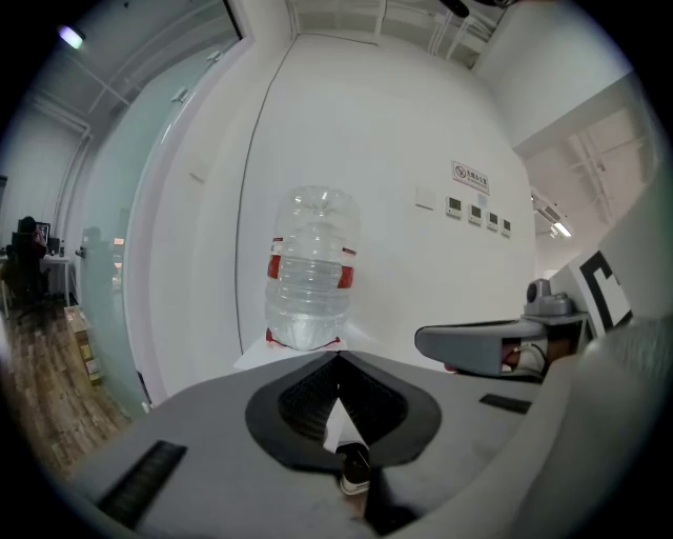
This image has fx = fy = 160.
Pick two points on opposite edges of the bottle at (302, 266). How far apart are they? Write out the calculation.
Real size ≈ 21.8 cm
Edges: (269, 262), (353, 274)
Apparent size = √((353 - 269)² + (274 - 262)²) = 85 px
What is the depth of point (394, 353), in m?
0.625
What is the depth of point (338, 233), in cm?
38.9
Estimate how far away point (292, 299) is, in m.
0.366
